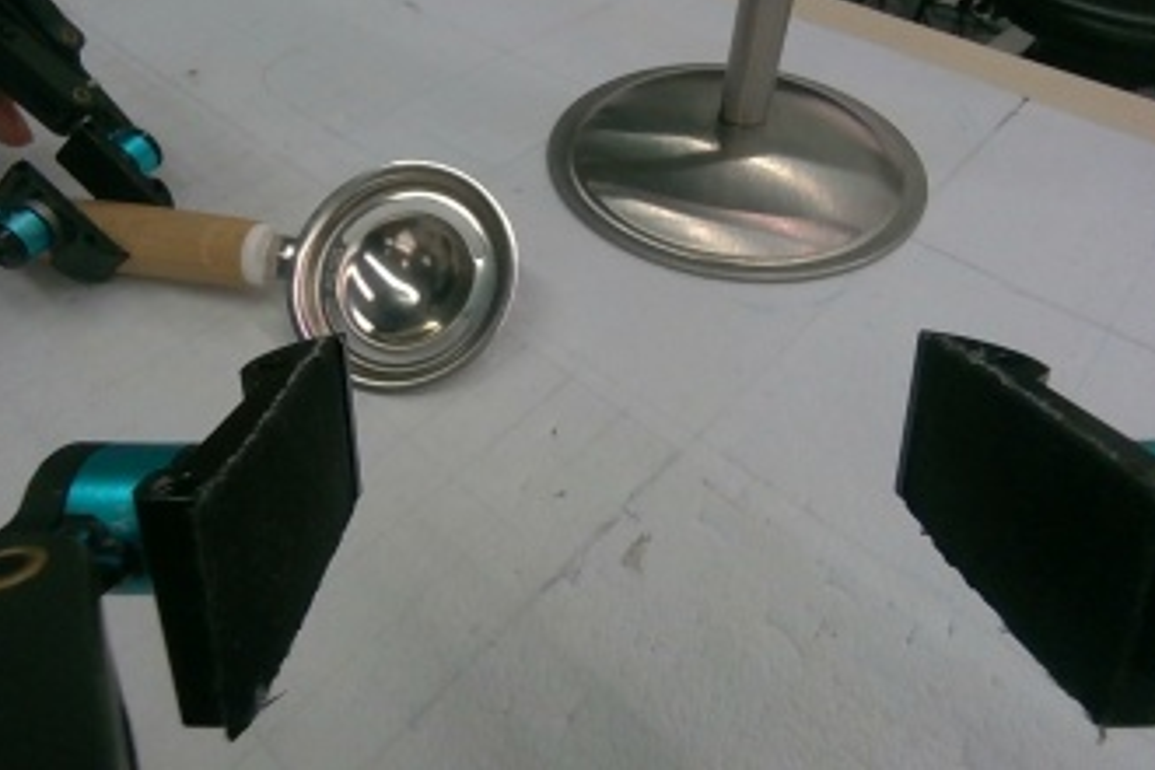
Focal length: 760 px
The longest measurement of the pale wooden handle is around 2 inches.
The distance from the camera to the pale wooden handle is 10 inches.
